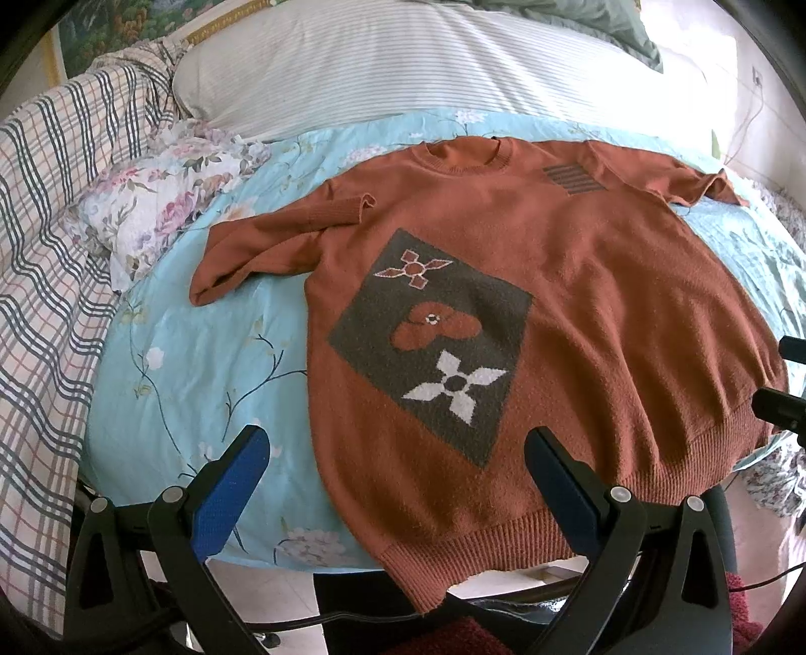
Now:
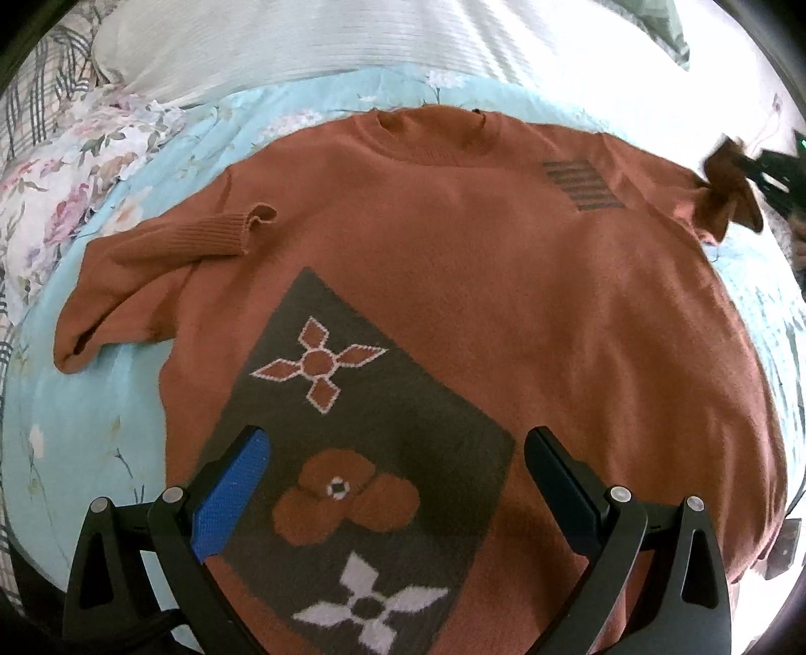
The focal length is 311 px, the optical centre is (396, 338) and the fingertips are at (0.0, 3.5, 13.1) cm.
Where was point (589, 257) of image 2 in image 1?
[576, 218]
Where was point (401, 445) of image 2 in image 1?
[468, 297]
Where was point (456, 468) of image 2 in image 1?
[501, 305]
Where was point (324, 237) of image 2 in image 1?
[407, 213]
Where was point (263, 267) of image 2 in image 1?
[371, 228]
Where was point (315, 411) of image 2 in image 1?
[414, 289]
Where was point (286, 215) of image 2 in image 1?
[380, 203]
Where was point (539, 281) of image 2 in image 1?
[541, 231]
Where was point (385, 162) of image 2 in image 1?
[437, 175]
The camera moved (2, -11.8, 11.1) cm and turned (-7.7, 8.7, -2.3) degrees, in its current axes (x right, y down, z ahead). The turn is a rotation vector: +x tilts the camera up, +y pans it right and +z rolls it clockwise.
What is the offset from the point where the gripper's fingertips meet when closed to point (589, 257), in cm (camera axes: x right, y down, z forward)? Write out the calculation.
Same point in image 1: (576, 218)
Lens distortion: too large to triangulate
Estimated depth: about 21.2 cm
Right of the camera: about 15.7 cm
Down from the camera: about -6.6 cm
From the fingertips = (right, down, depth) - fingertips = (15.7, -6.6, 21.2) - (0.0, 3.5, 13.1) = (15.7, -10.1, 8.1) cm
Between the fingers? no
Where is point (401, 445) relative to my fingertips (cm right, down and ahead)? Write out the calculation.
Same point in image 1: (468, 297)
Lens distortion: small
Without the rotation = (468, 297) rotated by (7.7, -8.7, 2.3) degrees = (423, 257)
Disparity in y = 257 - 445 = -188 px
Pixels from centre = 257 - 338 = -81 px
Depth = (focal length * move down - pixels from centre * move ahead) / disparity = (311 * (-11.8) - (-81) * 11.1) / (-188) = (-3669.8 - (-899.1)) / (-188) = -2770.7 / (-188) = 14.7 cm
Right of the camera: about 0.3 cm
Down from the camera: about 5.3 cm
From the fingertips = (right, down, depth) - fingertips = (0.3, 5.3, 14.7) - (0.0, 3.5, 13.1) = (0.3, 1.8, 1.6) cm
Between the fingers? no
